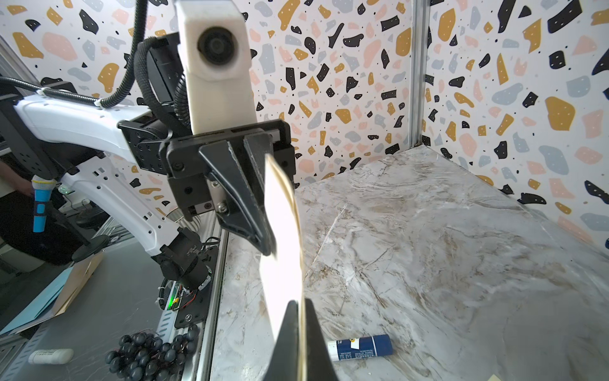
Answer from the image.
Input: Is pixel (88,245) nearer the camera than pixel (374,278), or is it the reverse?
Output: Pixel (374,278).
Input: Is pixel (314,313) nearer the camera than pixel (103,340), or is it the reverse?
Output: Pixel (314,313).
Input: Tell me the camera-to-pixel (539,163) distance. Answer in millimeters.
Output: 443 mm.
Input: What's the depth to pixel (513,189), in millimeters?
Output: 509 mm.
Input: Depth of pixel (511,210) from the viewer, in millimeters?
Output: 473 mm.
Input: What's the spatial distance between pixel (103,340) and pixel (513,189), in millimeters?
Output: 1005 mm.
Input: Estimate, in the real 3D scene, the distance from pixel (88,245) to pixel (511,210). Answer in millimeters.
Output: 1288 mm.
